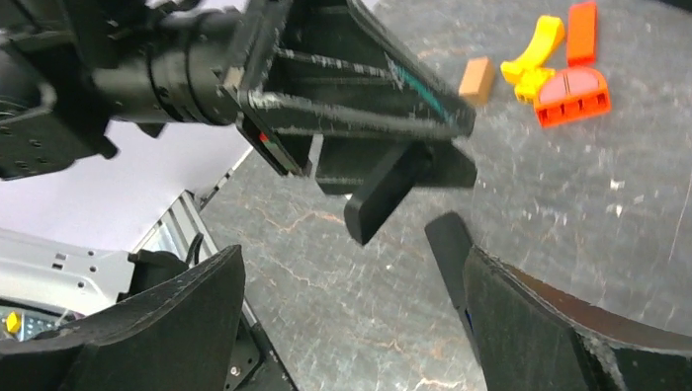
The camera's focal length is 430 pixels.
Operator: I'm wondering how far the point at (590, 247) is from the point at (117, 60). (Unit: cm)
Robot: roughly 36.3 centimeters
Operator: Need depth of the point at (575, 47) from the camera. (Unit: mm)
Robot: roughly 435 millimeters
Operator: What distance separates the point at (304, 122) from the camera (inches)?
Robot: roughly 6.5 inches
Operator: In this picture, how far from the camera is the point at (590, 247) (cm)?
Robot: roughly 34.8 centimeters
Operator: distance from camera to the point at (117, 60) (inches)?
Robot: roughly 8.6 inches
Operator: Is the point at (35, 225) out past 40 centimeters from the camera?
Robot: yes
